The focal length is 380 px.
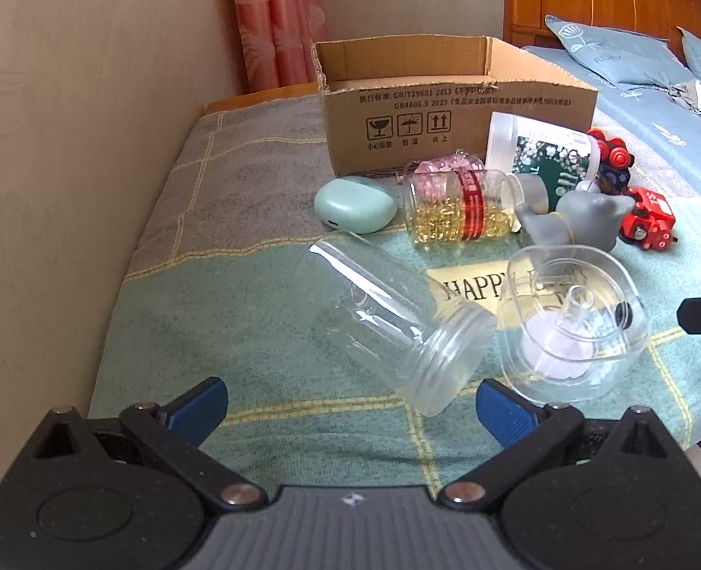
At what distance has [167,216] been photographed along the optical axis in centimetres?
30.5

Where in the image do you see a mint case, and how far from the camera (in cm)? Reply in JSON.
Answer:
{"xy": [354, 202], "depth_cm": 25.4}

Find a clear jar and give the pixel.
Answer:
(393,326)

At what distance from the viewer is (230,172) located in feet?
1.096

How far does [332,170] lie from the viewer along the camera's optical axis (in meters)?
0.316

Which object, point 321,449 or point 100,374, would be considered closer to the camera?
point 321,449

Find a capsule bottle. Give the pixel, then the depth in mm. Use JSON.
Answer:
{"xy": [465, 202], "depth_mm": 219}

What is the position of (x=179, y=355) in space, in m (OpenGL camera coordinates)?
(-0.099, -0.041, -0.204)

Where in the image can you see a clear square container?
[571,326]

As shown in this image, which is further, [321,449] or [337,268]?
[337,268]

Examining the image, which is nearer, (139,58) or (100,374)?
(100,374)

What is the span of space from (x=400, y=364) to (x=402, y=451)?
40mm

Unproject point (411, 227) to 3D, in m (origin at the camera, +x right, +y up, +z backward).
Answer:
(0.038, 0.036, -0.235)

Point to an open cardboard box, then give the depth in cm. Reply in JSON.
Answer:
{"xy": [453, 100], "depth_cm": 26.5}

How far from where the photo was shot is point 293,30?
0.665 m

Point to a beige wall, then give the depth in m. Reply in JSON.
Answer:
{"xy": [50, 151], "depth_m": 0.175}

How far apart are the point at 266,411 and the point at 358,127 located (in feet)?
0.692

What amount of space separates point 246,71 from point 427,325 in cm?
88.6

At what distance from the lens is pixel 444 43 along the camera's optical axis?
43.9 cm

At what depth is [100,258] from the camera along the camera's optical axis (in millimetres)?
232

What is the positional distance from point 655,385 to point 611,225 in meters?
0.098

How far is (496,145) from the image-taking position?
0.241 metres

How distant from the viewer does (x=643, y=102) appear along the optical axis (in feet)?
2.497
